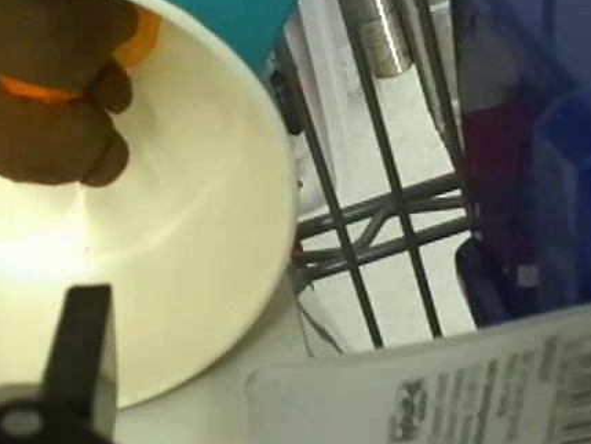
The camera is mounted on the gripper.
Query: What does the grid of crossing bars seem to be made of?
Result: It seems to be made of metal wire.
Query: Tell me the distance from the viewpoint to the spot seen at (x=42, y=84). Reply in plain English.
Result: The estimated depth of the spot seen at (x=42, y=84) from the camera is 0.241 m.
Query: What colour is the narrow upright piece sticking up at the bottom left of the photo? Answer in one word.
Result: Black
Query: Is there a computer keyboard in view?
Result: No, there isn't one.
